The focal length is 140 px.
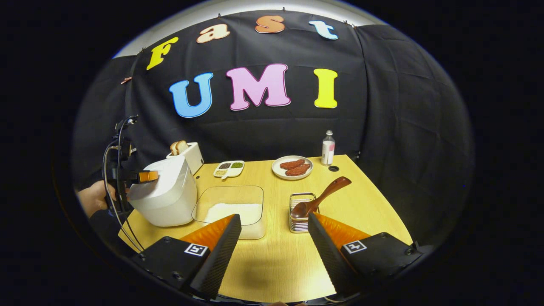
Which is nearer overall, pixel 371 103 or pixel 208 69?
pixel 208 69

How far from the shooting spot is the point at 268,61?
24.11 inches

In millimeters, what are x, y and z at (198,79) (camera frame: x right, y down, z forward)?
(-463, -542, 613)

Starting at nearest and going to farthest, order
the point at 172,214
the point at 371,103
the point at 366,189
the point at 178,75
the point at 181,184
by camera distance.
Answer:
the point at 172,214
the point at 181,184
the point at 366,189
the point at 178,75
the point at 371,103

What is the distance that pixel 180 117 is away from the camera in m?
0.71

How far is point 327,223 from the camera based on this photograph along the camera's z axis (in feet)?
0.35

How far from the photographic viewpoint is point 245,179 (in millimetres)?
628

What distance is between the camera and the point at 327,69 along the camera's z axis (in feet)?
2.12

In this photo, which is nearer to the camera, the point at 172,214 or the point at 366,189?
the point at 172,214

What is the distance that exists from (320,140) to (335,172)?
351 millimetres

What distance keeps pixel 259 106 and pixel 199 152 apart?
1.587 feet

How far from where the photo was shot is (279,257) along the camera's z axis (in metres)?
0.26

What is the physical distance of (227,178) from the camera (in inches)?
25.40

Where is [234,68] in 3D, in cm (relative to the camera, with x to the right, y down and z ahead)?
(-22.8, -59.5, 61.5)

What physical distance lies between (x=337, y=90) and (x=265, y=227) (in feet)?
3.06

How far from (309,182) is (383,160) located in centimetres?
63.1

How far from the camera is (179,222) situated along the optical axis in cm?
31.1

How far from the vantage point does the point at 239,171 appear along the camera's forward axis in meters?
0.68

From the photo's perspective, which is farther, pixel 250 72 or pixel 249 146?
pixel 249 146

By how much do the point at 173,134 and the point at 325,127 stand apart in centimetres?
106.0

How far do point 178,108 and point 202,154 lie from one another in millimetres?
414

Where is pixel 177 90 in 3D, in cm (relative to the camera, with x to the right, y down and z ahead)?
(-62.7, -49.7, 62.1)

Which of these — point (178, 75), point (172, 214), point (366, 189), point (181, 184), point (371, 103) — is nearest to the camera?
point (172, 214)
